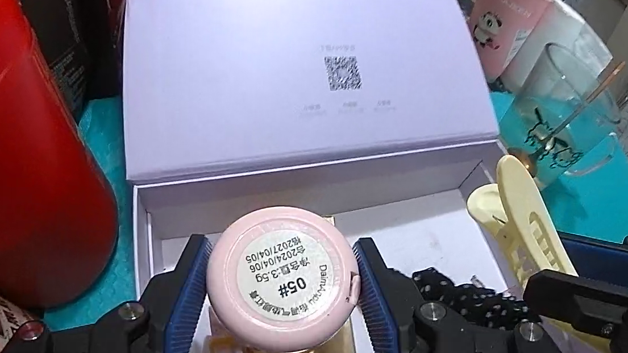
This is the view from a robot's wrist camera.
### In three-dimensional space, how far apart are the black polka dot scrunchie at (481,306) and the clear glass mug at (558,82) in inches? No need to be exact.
6 inches

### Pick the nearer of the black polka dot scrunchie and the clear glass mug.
the black polka dot scrunchie

